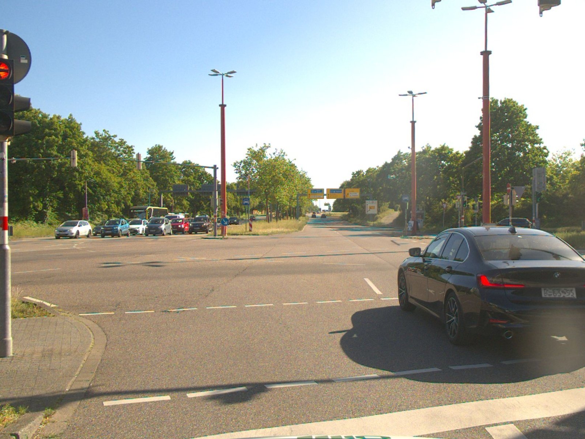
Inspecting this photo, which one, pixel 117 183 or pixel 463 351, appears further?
pixel 117 183

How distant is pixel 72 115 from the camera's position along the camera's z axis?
218 feet

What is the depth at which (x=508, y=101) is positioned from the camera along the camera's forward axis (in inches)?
2632

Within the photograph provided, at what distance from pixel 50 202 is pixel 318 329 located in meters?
66.3

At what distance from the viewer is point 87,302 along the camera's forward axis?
11.2m

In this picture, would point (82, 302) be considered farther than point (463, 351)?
Yes

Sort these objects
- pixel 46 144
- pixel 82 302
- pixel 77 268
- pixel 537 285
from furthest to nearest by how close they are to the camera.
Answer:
pixel 46 144, pixel 77 268, pixel 82 302, pixel 537 285

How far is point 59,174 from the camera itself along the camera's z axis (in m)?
64.2

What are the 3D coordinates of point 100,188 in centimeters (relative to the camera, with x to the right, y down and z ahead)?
(-2426, -368, 7563)

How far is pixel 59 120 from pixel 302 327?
212 feet

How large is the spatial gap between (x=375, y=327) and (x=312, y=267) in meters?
10.0

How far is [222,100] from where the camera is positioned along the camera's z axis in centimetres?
4808

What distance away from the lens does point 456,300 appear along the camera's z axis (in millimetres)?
7390

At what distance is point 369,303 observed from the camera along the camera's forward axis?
35.8ft

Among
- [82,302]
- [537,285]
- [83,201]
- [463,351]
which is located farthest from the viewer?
[83,201]

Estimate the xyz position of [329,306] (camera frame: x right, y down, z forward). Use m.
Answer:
(0.67, 1.48, 10.48)

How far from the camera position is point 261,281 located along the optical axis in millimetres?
14536

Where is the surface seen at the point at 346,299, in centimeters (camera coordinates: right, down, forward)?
(105, 148, 1148)

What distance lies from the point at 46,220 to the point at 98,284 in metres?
58.9

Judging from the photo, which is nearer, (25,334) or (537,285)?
(537,285)

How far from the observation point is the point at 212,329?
27.9 ft

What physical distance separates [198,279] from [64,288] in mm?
3242

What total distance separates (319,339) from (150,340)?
219 cm
